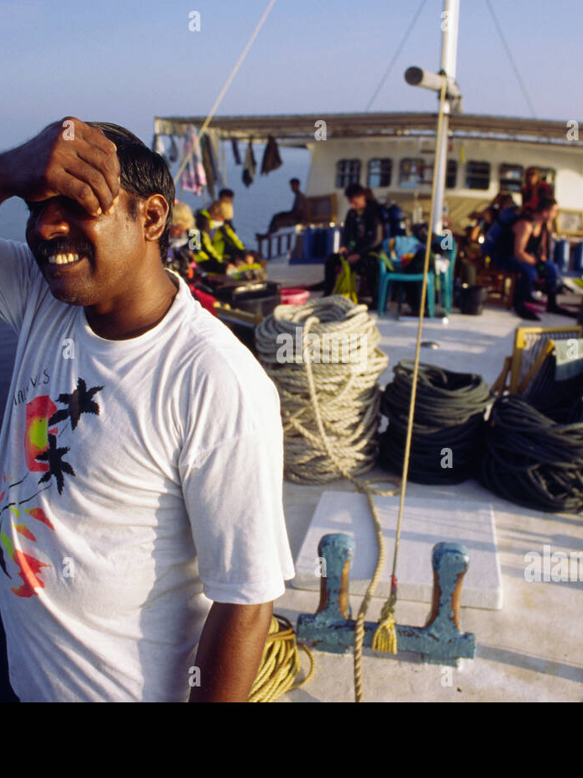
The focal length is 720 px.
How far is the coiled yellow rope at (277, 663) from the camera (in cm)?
272.1
